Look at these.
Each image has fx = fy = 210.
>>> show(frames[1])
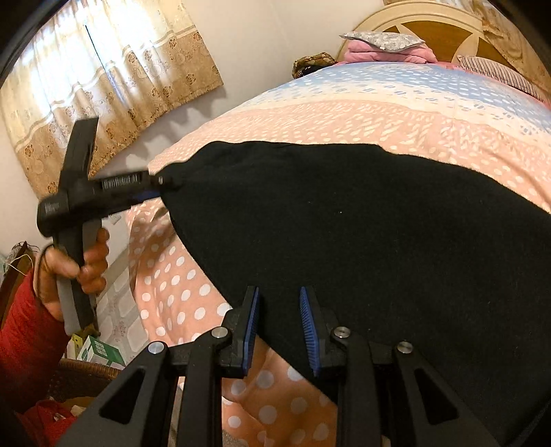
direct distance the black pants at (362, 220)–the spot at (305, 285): 5.9 cm
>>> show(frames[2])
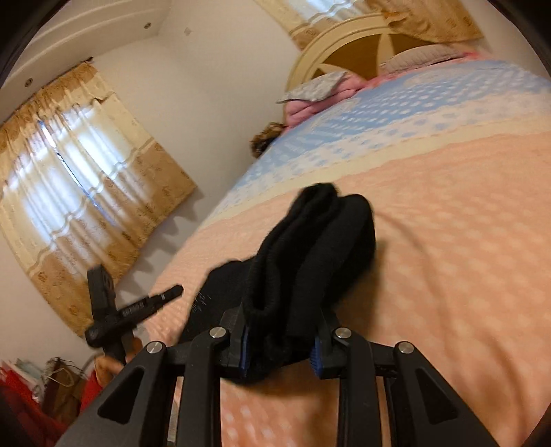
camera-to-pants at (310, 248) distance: 10.8 cm
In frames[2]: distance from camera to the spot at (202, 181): 164.4 cm
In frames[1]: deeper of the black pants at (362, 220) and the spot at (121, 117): The spot at (121, 117)
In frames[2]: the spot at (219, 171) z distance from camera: 174.7 cm
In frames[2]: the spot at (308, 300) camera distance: 9.0 cm
